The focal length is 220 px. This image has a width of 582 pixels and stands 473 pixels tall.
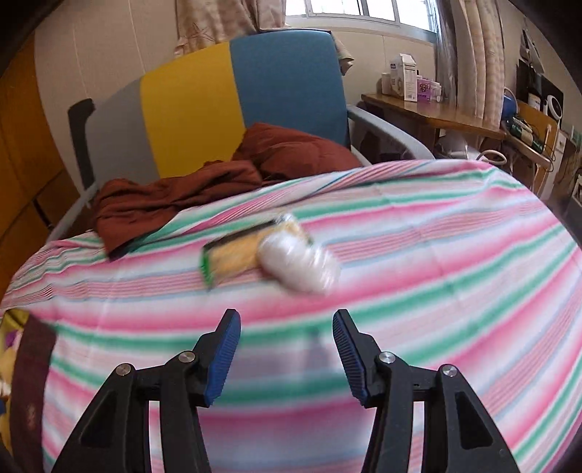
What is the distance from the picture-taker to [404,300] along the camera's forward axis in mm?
160

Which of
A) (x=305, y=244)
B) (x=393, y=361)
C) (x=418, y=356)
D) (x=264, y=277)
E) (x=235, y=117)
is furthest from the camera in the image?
(x=235, y=117)

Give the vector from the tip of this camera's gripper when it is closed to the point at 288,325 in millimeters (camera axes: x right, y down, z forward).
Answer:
(1, 18, 34)

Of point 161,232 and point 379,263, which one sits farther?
point 161,232

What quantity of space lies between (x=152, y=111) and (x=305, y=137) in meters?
0.62

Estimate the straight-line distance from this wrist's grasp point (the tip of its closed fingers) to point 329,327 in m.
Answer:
0.05

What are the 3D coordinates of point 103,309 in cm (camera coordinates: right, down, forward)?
(-20.9, 6.4, 18.7)

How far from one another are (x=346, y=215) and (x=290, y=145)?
0.27 metres

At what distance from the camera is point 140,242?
25.2cm

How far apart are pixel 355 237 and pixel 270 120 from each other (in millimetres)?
645

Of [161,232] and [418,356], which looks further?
[161,232]

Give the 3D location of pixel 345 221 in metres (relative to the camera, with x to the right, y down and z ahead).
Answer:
(0.064, -0.034, 0.234)

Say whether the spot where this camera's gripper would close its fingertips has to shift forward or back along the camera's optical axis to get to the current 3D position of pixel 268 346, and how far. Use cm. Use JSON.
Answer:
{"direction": "forward", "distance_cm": 2.4}

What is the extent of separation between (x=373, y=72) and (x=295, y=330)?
122.2cm

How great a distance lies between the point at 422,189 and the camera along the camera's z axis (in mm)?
256

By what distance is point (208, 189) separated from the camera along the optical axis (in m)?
0.27

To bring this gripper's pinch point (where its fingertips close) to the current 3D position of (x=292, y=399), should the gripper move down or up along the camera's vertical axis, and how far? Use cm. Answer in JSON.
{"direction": "down", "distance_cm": 5.9}

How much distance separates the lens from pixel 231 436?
107mm

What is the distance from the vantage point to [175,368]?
0.07m

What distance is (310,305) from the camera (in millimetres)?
173

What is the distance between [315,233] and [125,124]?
3.022ft

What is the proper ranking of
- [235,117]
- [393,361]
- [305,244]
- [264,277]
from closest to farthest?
[393,361], [305,244], [264,277], [235,117]

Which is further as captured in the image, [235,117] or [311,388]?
[235,117]

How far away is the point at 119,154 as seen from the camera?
0.67 metres

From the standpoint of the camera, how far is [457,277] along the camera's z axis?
0.532 feet

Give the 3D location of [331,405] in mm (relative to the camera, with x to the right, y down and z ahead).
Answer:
(29, 96, 117)

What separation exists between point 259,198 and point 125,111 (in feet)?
2.78
